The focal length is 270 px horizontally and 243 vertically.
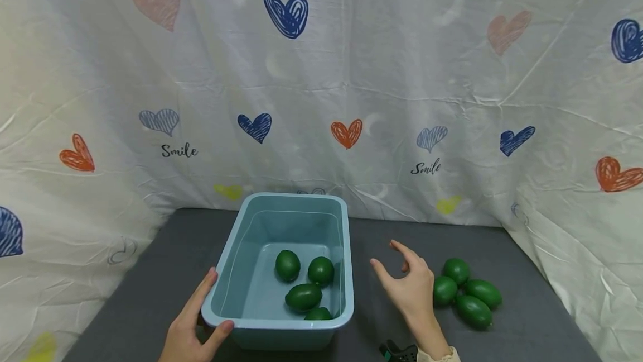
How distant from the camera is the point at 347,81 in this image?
1.784 feet

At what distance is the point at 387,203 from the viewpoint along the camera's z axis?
0.779m

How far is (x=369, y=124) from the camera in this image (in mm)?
609

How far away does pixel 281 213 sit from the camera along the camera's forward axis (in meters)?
0.687

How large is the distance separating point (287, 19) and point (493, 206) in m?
0.696

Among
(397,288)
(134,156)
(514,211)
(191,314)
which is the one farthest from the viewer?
(514,211)

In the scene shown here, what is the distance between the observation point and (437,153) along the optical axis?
2.134 feet

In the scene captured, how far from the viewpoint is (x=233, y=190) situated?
77.3cm

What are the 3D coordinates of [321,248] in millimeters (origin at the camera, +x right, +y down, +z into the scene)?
(1, 196, 721)

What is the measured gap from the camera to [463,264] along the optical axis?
64.6 cm

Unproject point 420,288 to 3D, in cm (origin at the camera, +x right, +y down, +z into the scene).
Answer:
(16.1, 19.2, 44.2)

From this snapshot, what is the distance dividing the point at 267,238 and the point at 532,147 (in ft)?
2.236

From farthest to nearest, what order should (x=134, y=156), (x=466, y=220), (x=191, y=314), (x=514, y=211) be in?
(x=466, y=220) > (x=514, y=211) > (x=134, y=156) > (x=191, y=314)

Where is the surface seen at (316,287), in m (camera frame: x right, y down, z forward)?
(-0.010, 0.251, 0.587)

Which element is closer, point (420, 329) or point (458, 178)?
point (420, 329)

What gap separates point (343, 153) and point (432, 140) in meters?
0.207

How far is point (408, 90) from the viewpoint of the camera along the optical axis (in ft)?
1.713

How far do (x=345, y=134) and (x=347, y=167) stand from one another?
0.308 ft

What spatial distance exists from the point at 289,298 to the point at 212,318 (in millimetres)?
190

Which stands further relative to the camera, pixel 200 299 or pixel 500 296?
pixel 500 296

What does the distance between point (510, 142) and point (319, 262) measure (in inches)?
21.10

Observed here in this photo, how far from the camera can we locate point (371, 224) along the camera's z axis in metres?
0.827

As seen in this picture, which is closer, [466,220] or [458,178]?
[458,178]
